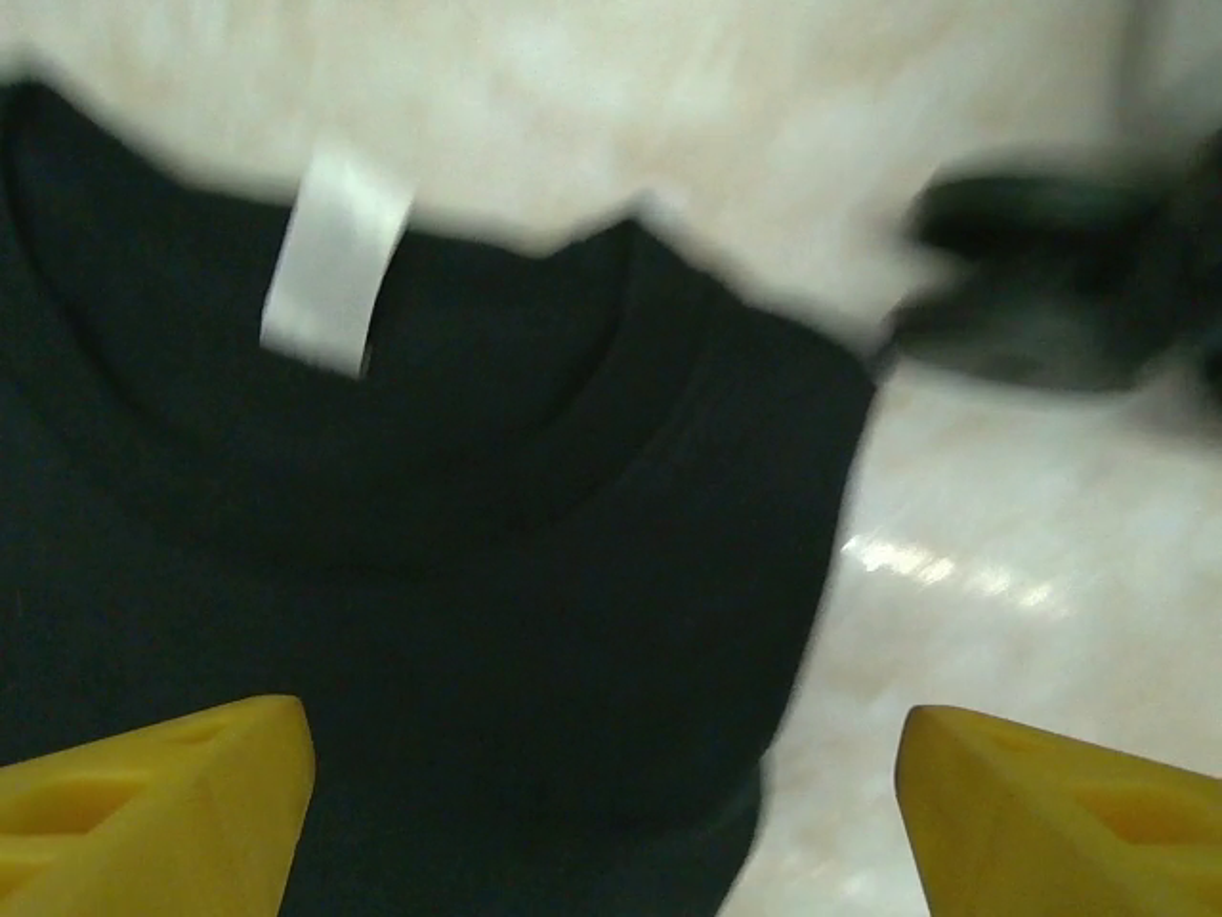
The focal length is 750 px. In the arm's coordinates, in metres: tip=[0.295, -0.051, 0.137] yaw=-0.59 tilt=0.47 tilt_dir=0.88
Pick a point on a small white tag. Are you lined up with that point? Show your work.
Small white tag: pixel (350, 211)
Where the gripper would land: (585, 611)
Offset right in the picture ≈ -0.058 m
Offset up in the picture ≈ 0.097 m
Picture right, in the arm's axes = (cos(yaw), sin(yaw)) = (cos(-0.59), sin(-0.59)) = (0.831, -0.556)
Picture up, in the arm's axes = (-sin(yaw), cos(yaw)) = (0.556, 0.831)
Move = offset right · picture right + offset up · picture up = -0.058 · (0.831, -0.556) + 0.097 · (0.556, 0.831) = (0.006, 0.113) m
New position = tip + move = (0.295, -0.051) + (0.006, 0.113) = (0.301, 0.062) m
Length of the move = √(0.006² + 0.113²) = 0.113 m
Lined up (within 0.02 m)? 0.113 ≥ 0.02, so no
